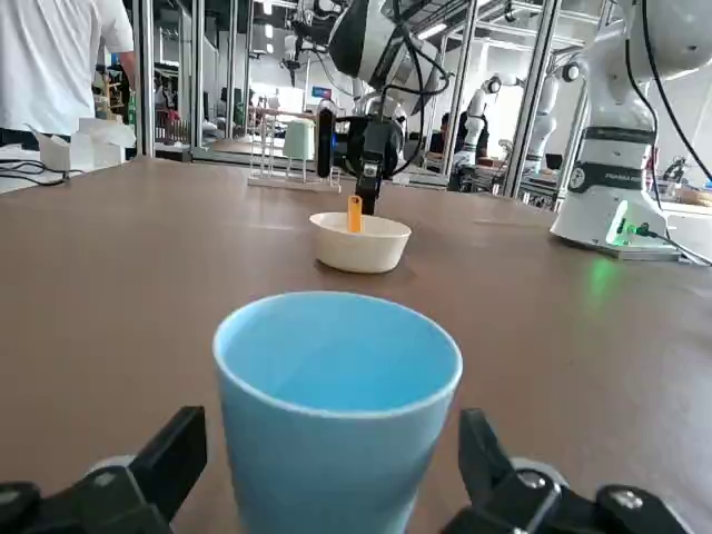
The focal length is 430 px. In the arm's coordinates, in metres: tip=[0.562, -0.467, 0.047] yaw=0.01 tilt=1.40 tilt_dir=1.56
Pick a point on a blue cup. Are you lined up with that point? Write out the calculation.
Blue cup: at (339, 381)
Where the gripper would land if it went straight down: (324, 521)
Error right in the picture ≈ 0.000 m
Error up in the picture ≈ 0.020 m
Picture right, in the arm's axes = (cos(yaw), sin(yaw)) = (cos(0.01), sin(0.01)) = (1.000, 0.010)
Picture up, in the arm's axes = (-sin(yaw), cos(yaw)) = (-0.010, 1.000)
Move = error right × picture right + error up × picture up = 0.000 × (1.000, 0.010) + 0.020 × (-0.010, 1.000) = (0.000, 0.020) m
Target = tip + move = (0.562, -0.467) + (0.000, 0.020) = (0.562, -0.447) m
Distance to move = √(0.000² + 0.020²) = 0.02000 m
Lined up (within 0.02 m)? 0.02000 ≥ 0.02, so no
